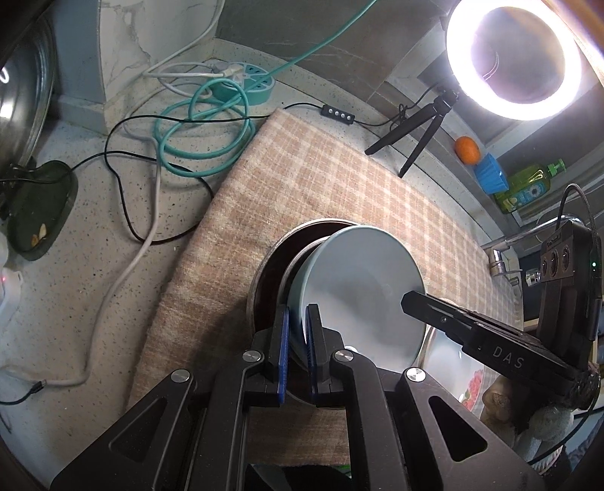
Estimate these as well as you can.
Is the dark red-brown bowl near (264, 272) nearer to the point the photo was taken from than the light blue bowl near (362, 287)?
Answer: yes
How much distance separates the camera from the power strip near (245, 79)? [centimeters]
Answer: 30.9 cm or so.
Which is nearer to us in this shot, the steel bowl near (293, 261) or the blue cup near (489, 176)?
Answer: I'd say the steel bowl.
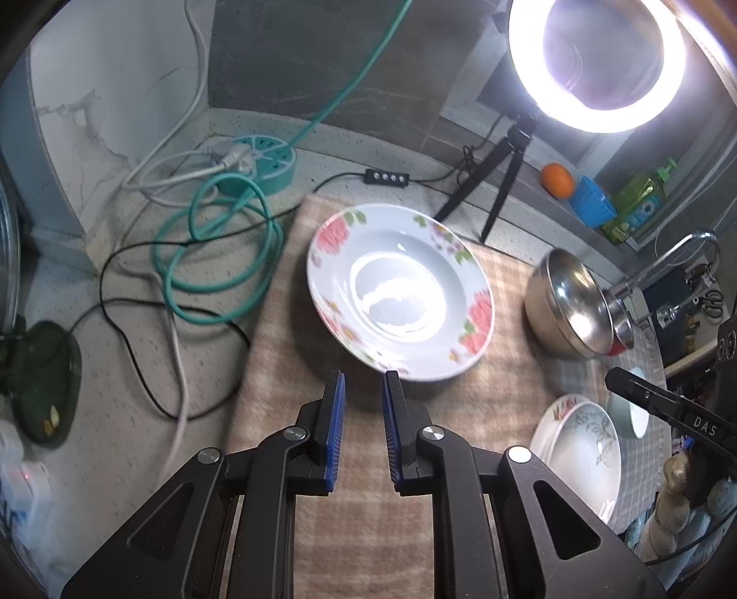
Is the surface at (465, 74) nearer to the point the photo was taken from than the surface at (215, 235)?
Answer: no
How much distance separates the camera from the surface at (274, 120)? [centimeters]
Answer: 35.0 cm or so.
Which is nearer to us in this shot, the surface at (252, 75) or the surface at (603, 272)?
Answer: I'd say the surface at (252, 75).
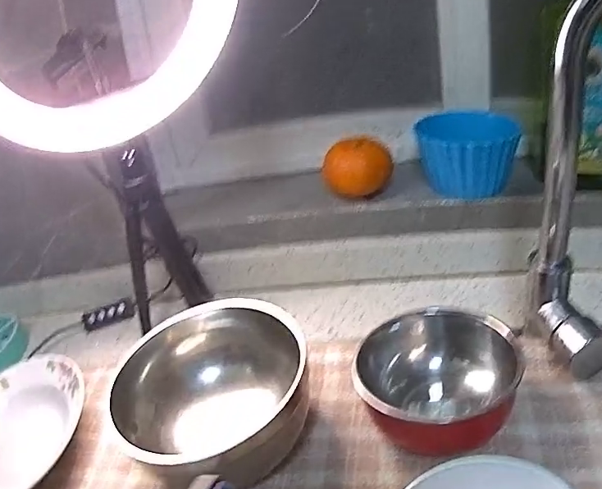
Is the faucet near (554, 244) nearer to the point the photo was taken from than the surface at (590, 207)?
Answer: yes
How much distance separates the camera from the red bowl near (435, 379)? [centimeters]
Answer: 34.2 cm or so.
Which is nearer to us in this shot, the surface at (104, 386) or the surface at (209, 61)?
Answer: I'd say the surface at (209, 61).
